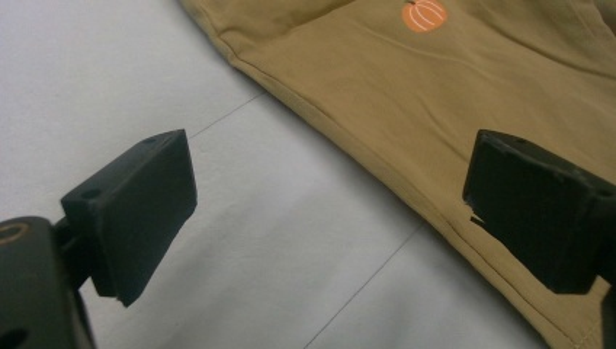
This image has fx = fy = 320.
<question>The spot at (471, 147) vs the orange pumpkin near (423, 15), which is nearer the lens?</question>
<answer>the spot at (471, 147)</answer>
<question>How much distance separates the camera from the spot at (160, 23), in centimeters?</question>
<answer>approx. 16.3 centimeters</answer>
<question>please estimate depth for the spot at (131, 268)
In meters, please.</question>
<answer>approx. 0.066 meters</answer>
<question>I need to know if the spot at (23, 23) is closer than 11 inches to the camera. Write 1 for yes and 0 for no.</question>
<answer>1</answer>
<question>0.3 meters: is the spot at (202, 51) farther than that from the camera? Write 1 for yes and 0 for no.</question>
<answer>0</answer>
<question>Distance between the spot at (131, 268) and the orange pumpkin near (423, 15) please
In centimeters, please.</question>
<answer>approx. 18.6 centimeters</answer>
